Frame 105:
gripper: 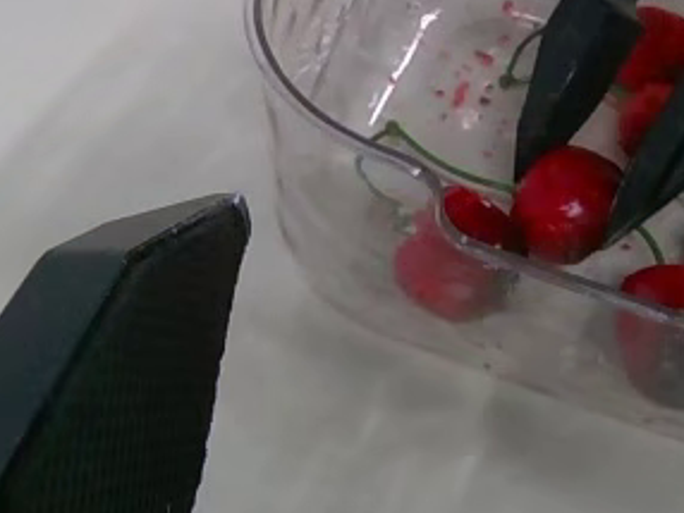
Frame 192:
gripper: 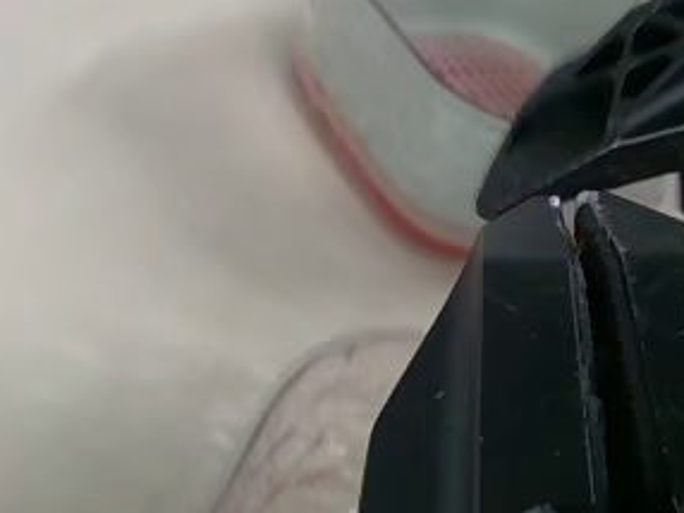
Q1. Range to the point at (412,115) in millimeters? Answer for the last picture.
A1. I'd estimate 320 millimeters.

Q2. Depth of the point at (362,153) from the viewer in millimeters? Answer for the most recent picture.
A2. 348 millimeters.

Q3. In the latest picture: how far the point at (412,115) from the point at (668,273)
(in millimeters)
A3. That's roughly 254 millimeters.

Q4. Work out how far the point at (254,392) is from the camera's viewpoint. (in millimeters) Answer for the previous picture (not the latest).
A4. Around 208 millimeters.

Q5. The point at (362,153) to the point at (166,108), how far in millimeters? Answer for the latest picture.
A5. They're about 77 millimeters apart.

